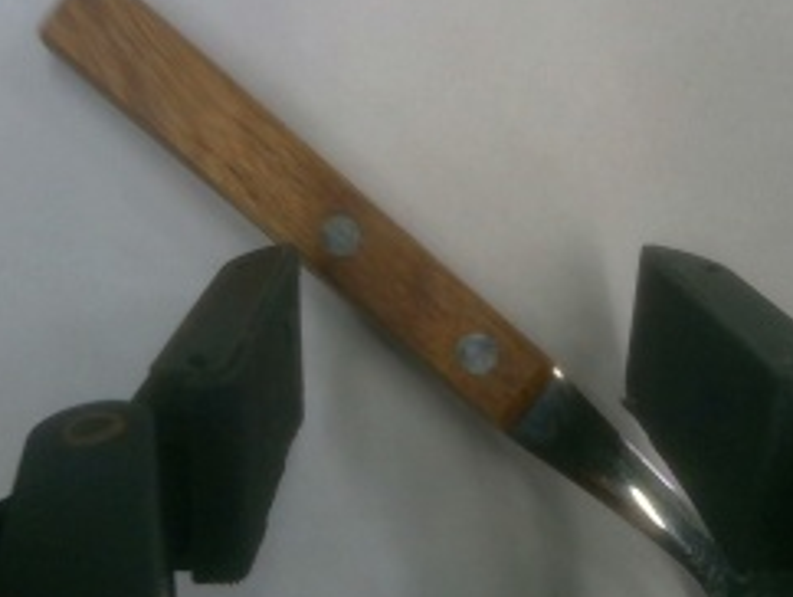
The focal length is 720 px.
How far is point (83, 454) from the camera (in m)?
0.06
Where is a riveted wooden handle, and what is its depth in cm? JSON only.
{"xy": [109, 37], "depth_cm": 11.2}
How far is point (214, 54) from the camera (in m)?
0.12
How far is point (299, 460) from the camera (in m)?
0.12
